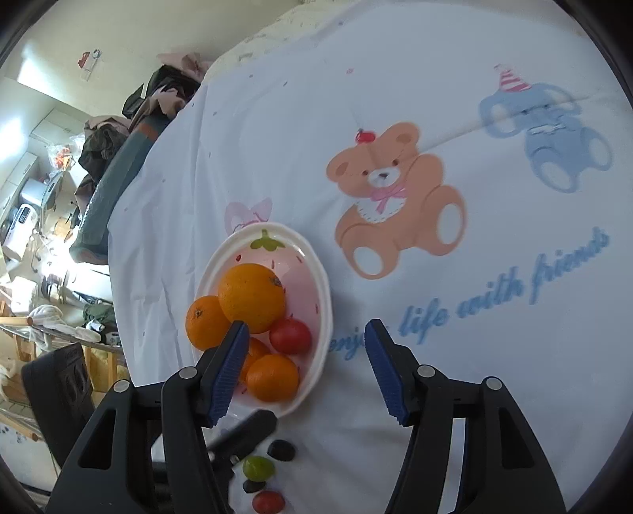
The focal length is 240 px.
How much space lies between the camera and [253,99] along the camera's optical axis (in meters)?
0.37

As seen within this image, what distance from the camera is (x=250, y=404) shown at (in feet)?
0.66

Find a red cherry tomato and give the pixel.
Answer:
[290, 336]

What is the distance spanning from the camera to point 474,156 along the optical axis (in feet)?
0.46

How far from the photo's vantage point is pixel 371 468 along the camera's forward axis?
126mm

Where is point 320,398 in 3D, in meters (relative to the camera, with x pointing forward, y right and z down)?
(0.172, 0.011, 0.107)

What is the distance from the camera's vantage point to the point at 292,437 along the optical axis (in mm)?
176

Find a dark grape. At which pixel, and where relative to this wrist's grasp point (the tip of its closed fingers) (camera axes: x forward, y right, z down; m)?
[280,450], offset (0.038, -0.024, 0.128)

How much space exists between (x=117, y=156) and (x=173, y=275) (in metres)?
0.47

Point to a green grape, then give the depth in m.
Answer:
(258, 467), 0.169 m

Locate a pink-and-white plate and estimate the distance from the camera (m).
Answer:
[320,277], 0.187 m

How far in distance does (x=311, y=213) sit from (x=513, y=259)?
0.17 m

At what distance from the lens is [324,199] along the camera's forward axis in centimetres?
21.7

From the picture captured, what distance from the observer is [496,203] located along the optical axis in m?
0.12

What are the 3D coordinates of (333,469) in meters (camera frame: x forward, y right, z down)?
(0.143, 0.021, 0.165)

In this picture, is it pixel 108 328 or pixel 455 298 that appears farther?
pixel 108 328

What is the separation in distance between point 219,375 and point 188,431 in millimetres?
29

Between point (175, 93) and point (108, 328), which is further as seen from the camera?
point (108, 328)

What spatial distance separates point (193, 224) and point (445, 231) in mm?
341

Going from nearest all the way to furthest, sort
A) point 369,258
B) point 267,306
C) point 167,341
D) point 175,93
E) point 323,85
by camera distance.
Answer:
point 369,258 < point 267,306 < point 323,85 < point 167,341 < point 175,93

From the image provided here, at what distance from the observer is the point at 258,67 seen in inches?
16.80
